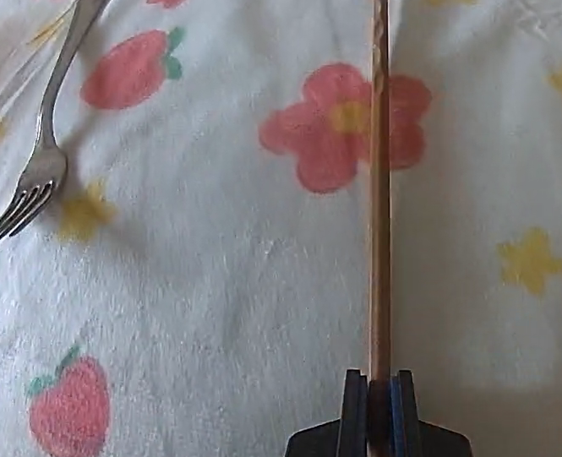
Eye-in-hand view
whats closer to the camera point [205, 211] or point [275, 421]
Point [275, 421] sits closer.
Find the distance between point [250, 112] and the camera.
I'd estimate 18.5 centimeters.
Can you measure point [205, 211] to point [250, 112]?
That's roughly 4.2 centimeters.
